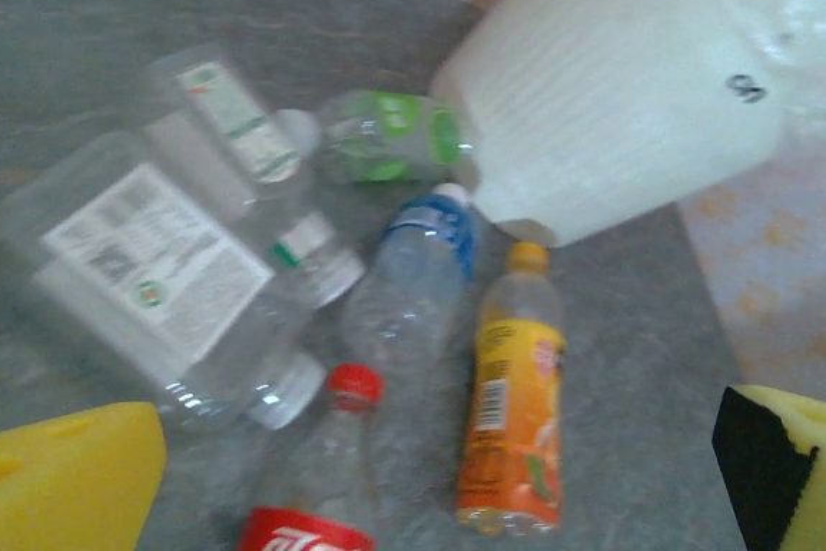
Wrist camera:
Query: will need to grip the orange label, how wide is it
Tell me briefly.
Result: For the orange label, the width is 0.054 m.
Query: The orange label: how long? Tell me briefly.
Result: Lengthwise, the orange label comes in at around 0.122 m.
Query: How far back from the lens is the orange label? Tell me briefly.
Result: Along the camera's viewing axis, the orange label is 0.331 m out.
Query: Range to the red-labelled bottle? Tell me briefly.
Result: The red-labelled bottle appears at a camera distance of 0.262 m.
